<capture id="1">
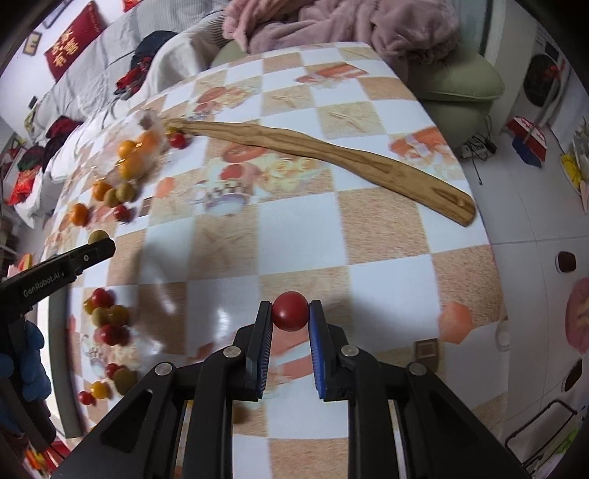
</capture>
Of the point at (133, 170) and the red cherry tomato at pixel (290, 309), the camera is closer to the red cherry tomato at pixel (290, 309).
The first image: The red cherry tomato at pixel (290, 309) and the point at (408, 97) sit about 28.1 cm from each other.
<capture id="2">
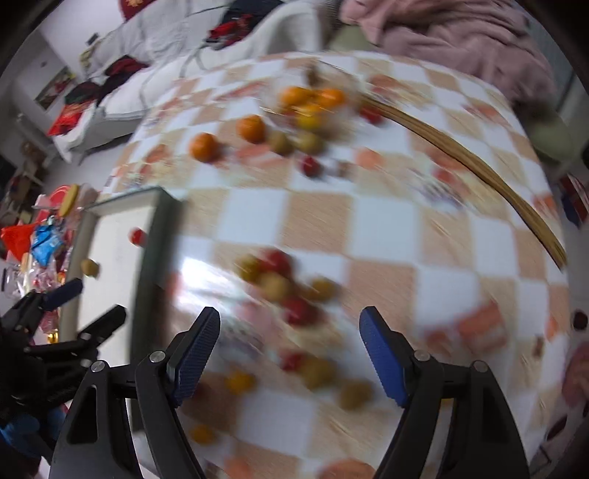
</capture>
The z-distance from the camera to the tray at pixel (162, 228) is 23.2 cm.
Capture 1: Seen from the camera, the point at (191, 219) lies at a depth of 20.2 cm.
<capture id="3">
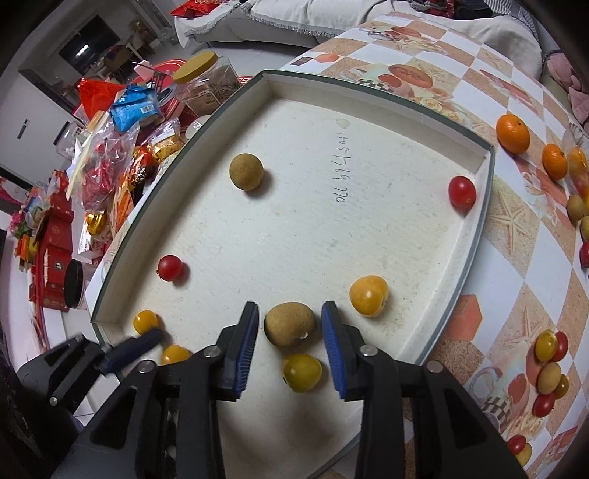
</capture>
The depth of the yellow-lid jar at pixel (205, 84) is 34.5 cm.
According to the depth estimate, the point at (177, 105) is 47.1 cm from the camera.
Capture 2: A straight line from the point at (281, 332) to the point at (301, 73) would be 32.3 cm long.
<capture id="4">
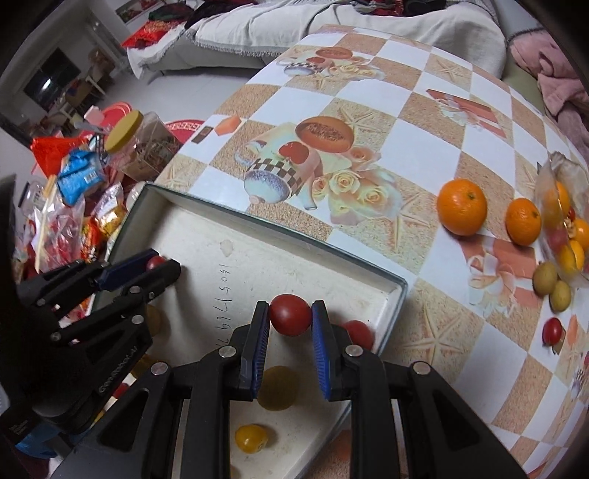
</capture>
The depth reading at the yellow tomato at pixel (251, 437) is 10.3 cm.
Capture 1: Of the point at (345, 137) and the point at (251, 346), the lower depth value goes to the point at (251, 346).
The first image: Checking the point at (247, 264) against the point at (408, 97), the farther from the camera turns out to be the point at (408, 97).
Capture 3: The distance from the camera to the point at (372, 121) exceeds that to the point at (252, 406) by 3.1 cm.
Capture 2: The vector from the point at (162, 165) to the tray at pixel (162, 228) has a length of 13.1 cm.
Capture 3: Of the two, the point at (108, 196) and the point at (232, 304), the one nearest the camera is the point at (232, 304).
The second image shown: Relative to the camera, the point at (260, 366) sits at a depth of 17.7 cm.
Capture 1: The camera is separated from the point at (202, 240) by 19.0 cm.
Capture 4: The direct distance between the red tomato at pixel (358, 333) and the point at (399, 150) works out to 14.4 cm.
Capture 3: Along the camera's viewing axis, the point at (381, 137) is 14.9 cm out.
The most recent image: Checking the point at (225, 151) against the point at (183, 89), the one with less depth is the point at (225, 151).
